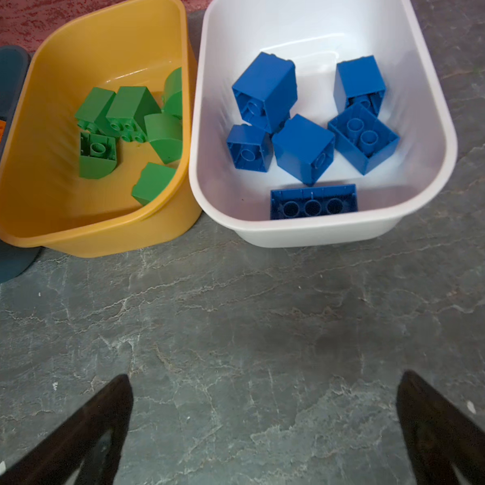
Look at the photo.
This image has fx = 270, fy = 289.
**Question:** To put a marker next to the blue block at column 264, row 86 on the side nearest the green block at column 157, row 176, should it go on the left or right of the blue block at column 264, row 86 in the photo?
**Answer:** left

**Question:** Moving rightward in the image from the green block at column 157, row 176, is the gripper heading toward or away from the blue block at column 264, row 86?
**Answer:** toward

